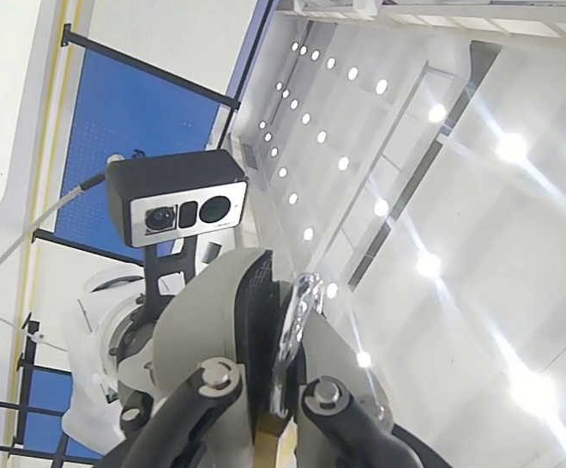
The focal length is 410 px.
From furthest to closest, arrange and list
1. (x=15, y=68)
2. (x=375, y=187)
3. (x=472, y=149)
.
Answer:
(x=375, y=187)
(x=472, y=149)
(x=15, y=68)

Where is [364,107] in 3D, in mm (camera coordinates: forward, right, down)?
(8707, 1664, -2535)

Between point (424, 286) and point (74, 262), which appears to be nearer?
point (74, 262)

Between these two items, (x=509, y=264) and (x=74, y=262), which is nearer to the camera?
(x=74, y=262)

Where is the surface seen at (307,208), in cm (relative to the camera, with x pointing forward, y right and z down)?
(950.6, 55.8, -56.8)

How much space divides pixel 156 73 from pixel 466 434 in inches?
203.36

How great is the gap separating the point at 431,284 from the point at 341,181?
332.5 centimetres

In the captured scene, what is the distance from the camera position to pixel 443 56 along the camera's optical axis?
7.283 metres

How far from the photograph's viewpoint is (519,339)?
470.6cm

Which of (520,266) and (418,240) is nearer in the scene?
(520,266)

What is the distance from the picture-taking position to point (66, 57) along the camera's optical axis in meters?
2.819

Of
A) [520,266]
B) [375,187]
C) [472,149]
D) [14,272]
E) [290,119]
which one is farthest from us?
[290,119]

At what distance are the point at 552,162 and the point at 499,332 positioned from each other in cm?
216.0

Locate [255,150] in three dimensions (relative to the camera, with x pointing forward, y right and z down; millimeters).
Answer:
(11046, -700, -2136)

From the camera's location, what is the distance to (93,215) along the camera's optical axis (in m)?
3.306

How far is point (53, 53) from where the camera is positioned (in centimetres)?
273.7

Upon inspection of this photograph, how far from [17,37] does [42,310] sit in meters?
3.950

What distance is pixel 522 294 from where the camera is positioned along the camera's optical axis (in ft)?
15.895

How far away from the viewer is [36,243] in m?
3.435

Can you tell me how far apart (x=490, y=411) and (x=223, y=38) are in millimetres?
4871

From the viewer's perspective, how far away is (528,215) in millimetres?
5094

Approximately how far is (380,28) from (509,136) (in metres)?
4.470

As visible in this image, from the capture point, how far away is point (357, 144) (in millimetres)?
8576
